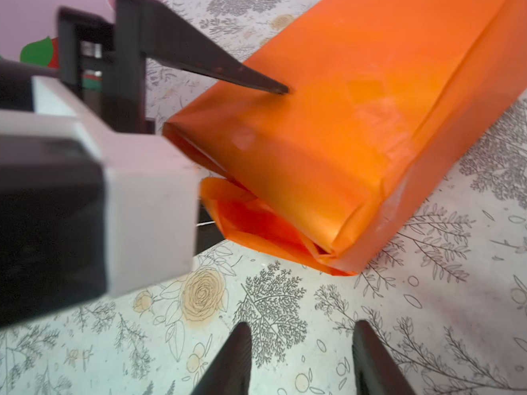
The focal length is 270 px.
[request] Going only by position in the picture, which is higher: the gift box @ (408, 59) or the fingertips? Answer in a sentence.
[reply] In the picture, the gift box @ (408, 59) appears higher than the fingertips.
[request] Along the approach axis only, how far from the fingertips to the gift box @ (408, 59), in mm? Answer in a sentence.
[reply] I'd say 103 mm.
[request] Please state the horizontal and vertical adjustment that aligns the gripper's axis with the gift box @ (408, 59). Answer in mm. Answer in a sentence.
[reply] Move 59 mm right and 80 mm up.
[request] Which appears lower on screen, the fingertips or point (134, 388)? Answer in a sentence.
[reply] In the image, point (134, 388) appears lower than the fingertips.
